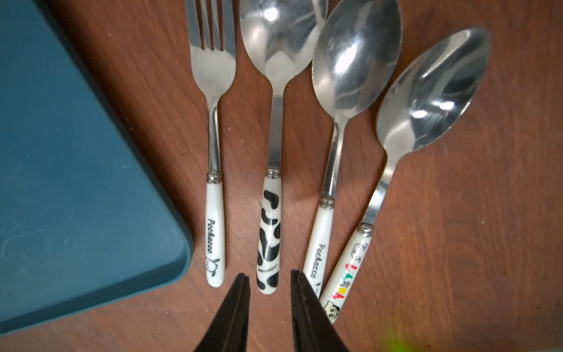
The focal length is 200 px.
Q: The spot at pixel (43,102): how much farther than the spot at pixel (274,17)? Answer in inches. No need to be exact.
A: Approx. 1 inch
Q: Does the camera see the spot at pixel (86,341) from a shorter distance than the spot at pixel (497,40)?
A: No
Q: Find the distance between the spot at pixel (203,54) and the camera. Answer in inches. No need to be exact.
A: Approx. 4 inches
